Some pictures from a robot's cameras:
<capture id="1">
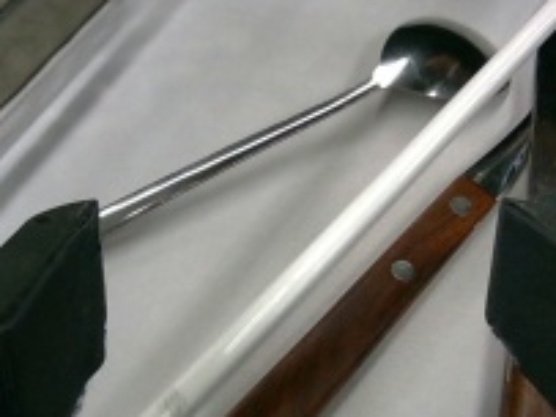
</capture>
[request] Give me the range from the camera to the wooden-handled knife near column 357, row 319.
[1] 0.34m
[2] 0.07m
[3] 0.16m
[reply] [3]
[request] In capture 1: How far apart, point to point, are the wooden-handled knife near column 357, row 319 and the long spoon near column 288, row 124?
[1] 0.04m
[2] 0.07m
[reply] [2]
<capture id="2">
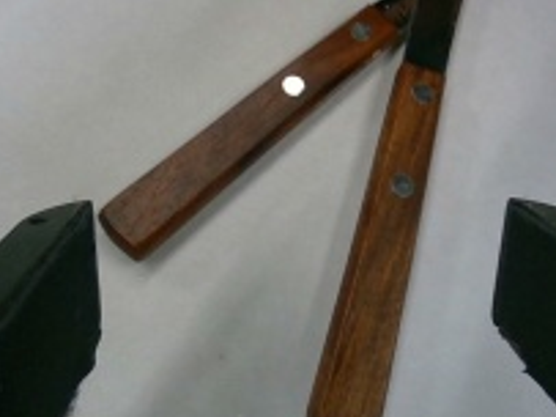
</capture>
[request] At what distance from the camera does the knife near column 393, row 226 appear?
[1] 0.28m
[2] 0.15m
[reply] [2]
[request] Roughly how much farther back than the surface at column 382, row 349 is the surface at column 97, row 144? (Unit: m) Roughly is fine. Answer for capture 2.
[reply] 0.02m.
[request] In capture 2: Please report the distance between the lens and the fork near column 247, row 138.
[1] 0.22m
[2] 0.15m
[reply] [2]
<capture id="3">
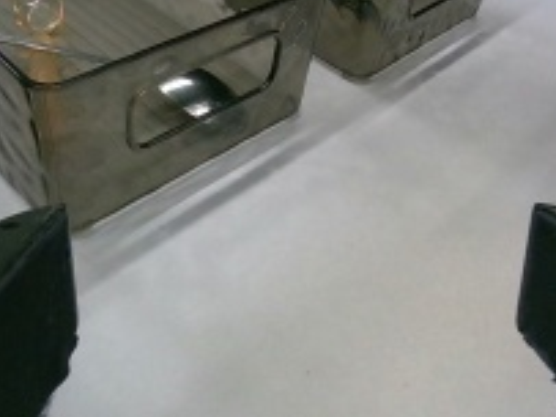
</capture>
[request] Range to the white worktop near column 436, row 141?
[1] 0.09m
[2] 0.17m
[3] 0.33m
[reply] [3]
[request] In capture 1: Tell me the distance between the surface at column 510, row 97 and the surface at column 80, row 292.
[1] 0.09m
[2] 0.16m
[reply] [2]
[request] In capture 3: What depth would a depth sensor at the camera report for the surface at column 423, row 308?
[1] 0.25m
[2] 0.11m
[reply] [1]
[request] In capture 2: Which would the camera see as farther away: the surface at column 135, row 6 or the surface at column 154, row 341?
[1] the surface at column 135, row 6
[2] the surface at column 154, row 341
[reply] [1]
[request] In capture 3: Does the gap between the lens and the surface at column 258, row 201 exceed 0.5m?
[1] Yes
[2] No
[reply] [2]
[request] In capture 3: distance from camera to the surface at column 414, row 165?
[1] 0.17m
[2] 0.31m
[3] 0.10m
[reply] [2]
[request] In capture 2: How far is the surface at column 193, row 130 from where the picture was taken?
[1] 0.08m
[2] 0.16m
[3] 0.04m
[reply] [2]
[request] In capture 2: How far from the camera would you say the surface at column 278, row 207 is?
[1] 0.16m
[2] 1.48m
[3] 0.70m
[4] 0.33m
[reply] [1]
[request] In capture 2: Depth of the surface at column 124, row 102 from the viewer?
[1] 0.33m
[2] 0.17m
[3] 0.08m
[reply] [2]
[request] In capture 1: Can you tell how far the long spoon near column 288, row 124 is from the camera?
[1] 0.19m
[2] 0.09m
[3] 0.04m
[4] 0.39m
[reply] [1]
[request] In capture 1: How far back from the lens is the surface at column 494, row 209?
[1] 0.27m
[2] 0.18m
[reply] [2]
